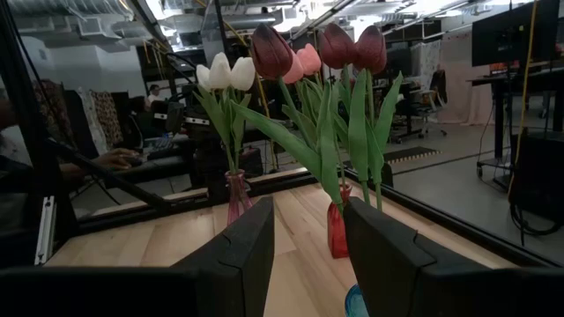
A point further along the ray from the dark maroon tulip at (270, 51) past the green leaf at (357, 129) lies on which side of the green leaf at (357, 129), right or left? Right.
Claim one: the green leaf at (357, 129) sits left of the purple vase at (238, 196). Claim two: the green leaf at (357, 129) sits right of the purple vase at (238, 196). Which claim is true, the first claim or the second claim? The second claim.
